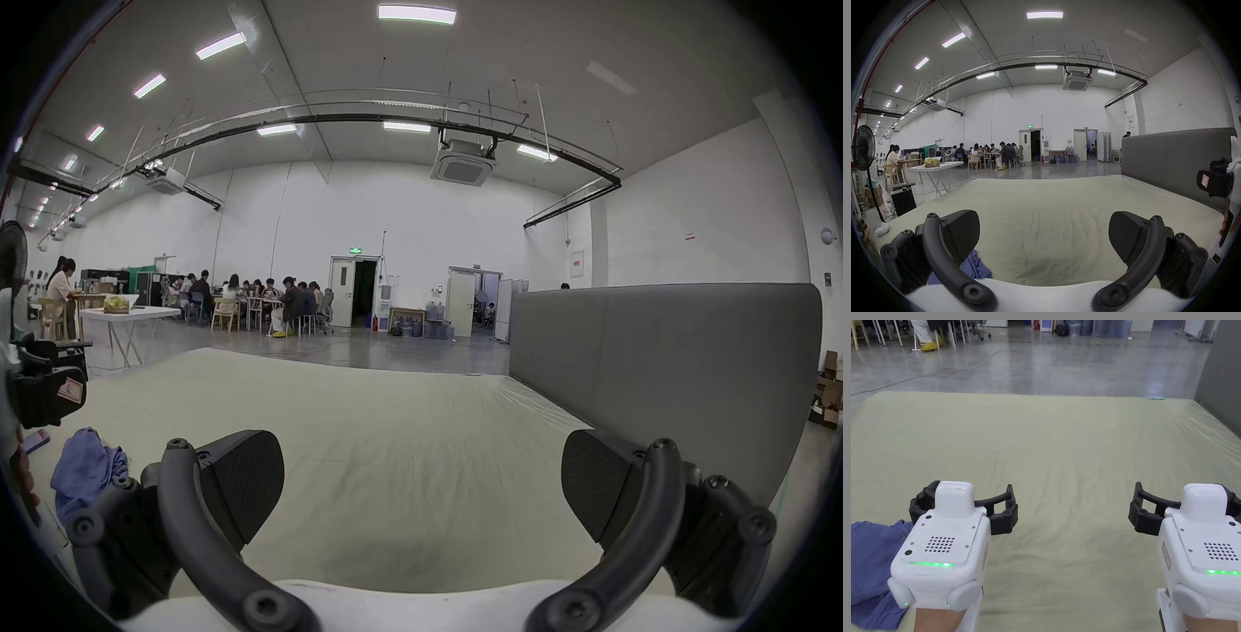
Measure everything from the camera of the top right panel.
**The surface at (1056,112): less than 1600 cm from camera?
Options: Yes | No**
Yes

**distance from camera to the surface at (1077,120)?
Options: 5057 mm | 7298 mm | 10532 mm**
7298 mm

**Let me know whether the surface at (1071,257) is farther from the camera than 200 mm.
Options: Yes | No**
Yes

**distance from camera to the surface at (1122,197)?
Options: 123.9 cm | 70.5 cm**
70.5 cm

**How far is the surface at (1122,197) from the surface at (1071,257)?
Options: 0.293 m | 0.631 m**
0.631 m

